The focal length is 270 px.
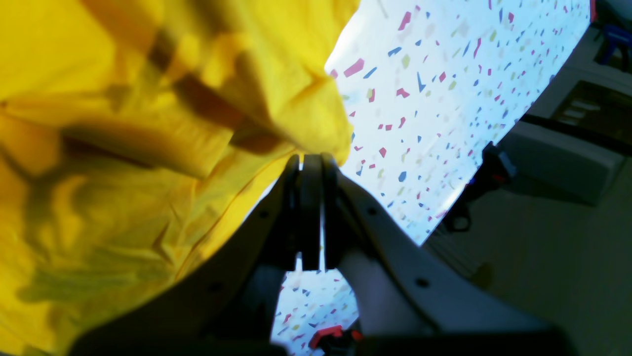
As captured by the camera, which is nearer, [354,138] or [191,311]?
[191,311]

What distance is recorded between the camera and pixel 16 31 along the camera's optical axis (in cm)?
10.1

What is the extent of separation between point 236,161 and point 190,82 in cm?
5.8

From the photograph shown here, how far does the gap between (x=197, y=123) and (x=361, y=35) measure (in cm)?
13.0

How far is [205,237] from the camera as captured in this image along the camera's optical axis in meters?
0.202

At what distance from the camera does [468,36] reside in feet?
0.854

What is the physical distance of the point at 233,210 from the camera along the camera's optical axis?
0.679 ft

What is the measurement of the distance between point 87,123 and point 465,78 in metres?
0.324

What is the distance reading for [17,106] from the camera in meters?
0.110

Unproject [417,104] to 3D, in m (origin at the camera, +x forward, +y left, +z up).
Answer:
(0.269, -0.100, 0.073)

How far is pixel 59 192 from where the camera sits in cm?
13.4

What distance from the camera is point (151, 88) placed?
0.444ft

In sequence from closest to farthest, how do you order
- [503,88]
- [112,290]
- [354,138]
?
[112,290], [354,138], [503,88]

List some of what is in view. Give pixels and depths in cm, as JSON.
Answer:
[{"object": "black clamp", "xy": [489, 168], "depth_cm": 42.6}, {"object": "T-shirt", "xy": [98, 197], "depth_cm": 14.6}]

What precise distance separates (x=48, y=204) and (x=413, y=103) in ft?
0.911

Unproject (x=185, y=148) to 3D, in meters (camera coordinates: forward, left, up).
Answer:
(0.151, 0.073, 0.017)

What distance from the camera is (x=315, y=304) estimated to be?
1.129 feet

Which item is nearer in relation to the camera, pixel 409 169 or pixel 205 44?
pixel 205 44
